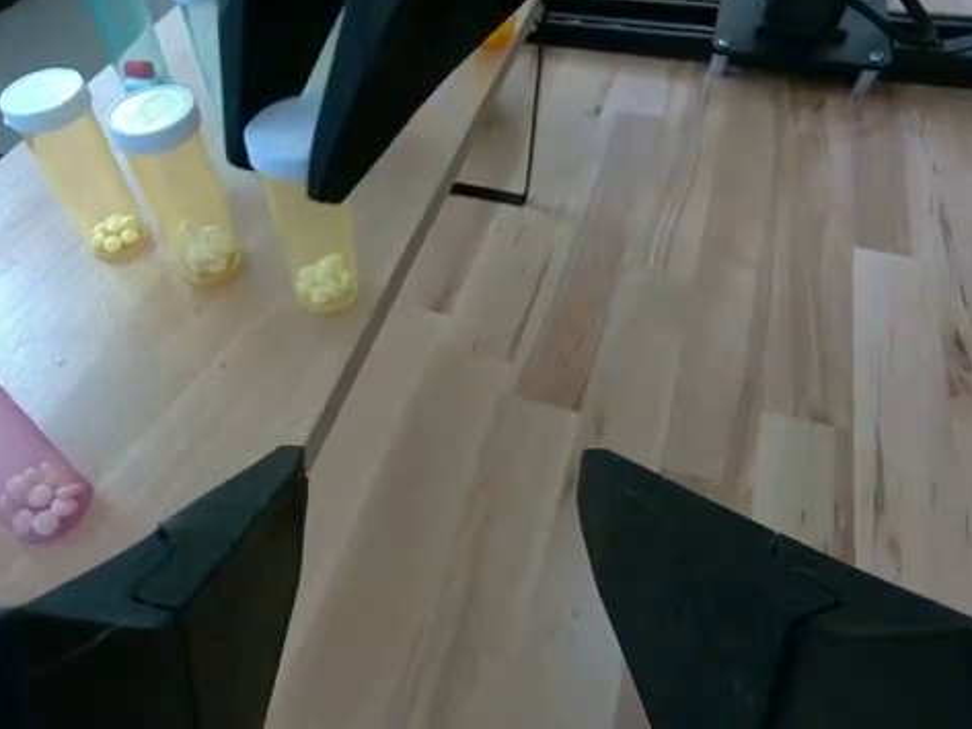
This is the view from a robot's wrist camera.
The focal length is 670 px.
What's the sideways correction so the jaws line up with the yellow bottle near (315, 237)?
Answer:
left by 1.4 inches
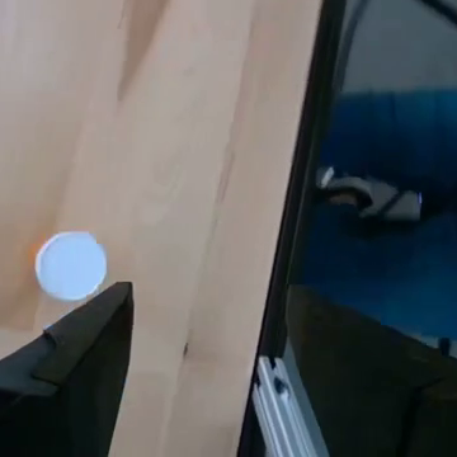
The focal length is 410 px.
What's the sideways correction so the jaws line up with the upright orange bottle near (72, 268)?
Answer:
left by 2.1 inches
